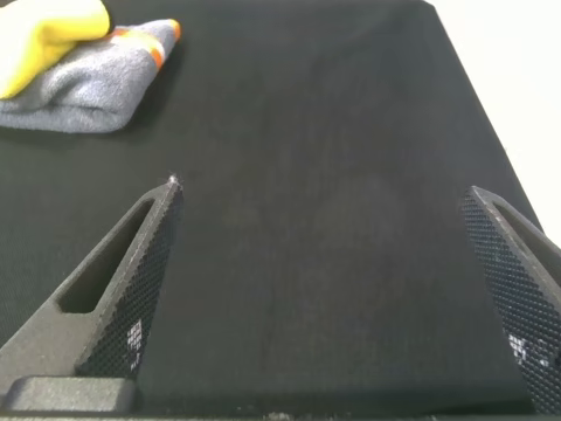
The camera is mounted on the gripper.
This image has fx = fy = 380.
Input: please estimate depth for the grey towel at [81, 89]
1. 26cm 2. 39cm
Output: 2.
Input: Would you say the surface at [243, 185] sits under 80cm away from the camera?
1. No 2. Yes
Output: 2.
Input: Is the surface at [455, 332] at a shallower depth than the surface at [532, 118]?
1. No 2. Yes
Output: 2.
Input: Would the surface at [465, 268] be farther from the viewpoint than the surface at [41, 77]?
1. No 2. Yes
Output: 1.
Input: Distance of the surface at [395, 207] from the lens?
1. 57cm 2. 36cm
Output: 2.
